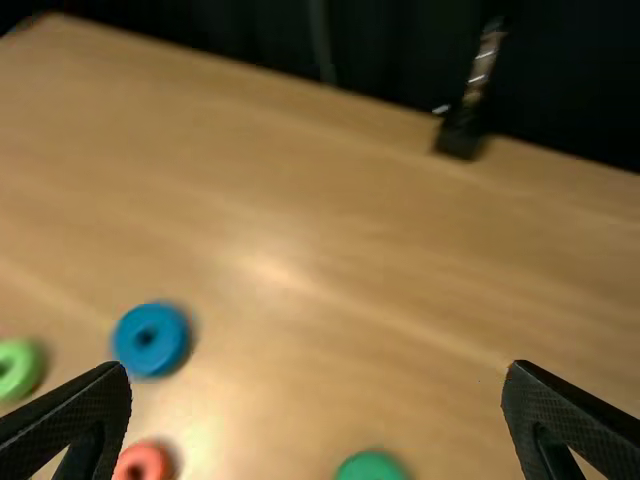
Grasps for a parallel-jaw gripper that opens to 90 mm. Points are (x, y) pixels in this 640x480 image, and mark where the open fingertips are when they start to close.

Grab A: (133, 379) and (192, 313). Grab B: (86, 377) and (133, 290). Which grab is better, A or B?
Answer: A

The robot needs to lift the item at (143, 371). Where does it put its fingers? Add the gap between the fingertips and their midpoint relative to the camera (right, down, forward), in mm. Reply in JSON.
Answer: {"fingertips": [[129, 385], [178, 298]], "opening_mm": 83, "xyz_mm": [-141, 88, 344]}

